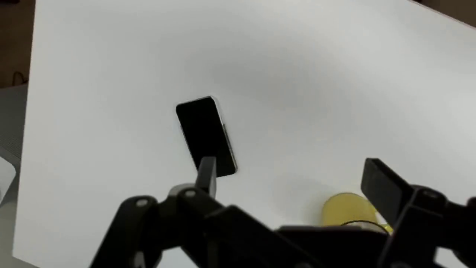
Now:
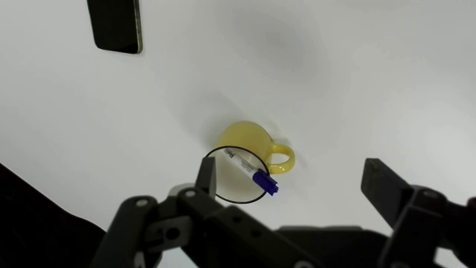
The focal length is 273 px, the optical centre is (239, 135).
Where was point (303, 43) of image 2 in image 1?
[368, 120]
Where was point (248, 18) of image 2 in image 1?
[317, 118]
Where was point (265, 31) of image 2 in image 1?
[334, 122]
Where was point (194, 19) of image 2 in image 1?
[275, 133]
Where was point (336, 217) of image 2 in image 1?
hidden
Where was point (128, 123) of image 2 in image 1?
hidden
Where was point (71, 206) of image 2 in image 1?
out of view
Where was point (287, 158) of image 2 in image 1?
hidden
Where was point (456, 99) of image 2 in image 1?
out of view
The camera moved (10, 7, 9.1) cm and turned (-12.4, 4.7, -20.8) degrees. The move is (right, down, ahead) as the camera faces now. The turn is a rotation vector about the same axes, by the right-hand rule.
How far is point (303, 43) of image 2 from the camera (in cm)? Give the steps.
In image 1: (368, 120)
Lens distortion: small
Without the rotation = (368, 120) rotated by (12.4, -4.7, 20.8) degrees = (351, 105)
Shift in y = 105 - 43 = 62 px
Pixels from centre = 105 - 135 = -30 px
Depth = (focal length * move down - pixels from centre * move ahead) / shift = (273 * 7 - (-30) * 9.1) / 62 = (1911 - (-273)) / 62 = 2184 / 62 = 35.2 cm
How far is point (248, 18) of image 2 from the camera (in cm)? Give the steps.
In image 1: (317, 118)
Lens distortion: small
Without the rotation = (317, 118) rotated by (12.4, -4.7, 20.8) degrees = (307, 85)
Shift in y = 85 - 18 = 67 px
Pixels from centre = 85 - 135 = -50 px
Depth = (focal length * move down - pixels from centre * move ahead) / shift = (273 * 7 - (-50) * 9.1) / 67 = (1911 - (-455)) / 67 = 2366 / 67 = 35.3 cm
